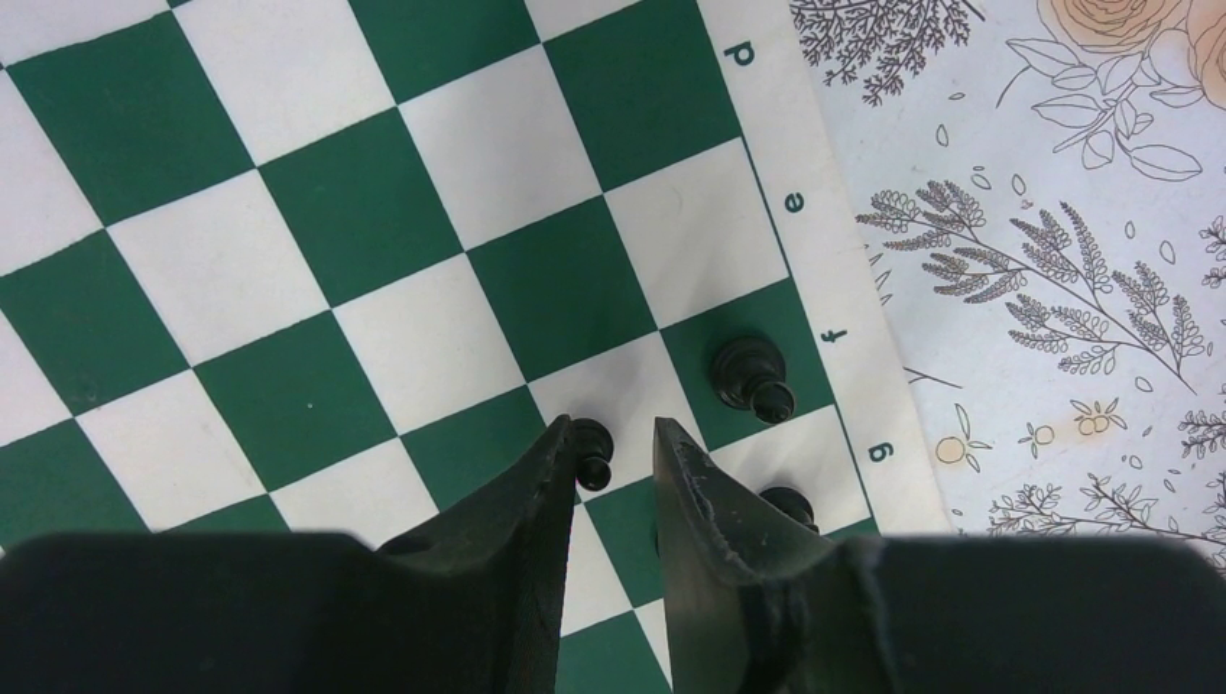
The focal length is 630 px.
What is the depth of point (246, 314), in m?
0.155
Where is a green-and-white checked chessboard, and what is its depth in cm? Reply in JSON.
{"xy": [393, 224], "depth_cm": 15.2}
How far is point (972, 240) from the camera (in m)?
0.163
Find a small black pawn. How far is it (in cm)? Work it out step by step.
Location: (593, 440)
Edges: (592, 420), (597, 491)
Apparent size = √((597 - 592)² + (491 - 420)²) = 71 px
Physical size ≈ 1.9 cm
Depth = focal length · physical size / apparent size = 630 · 1.9 / 71 = 16.9 cm
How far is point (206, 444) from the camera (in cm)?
16.2
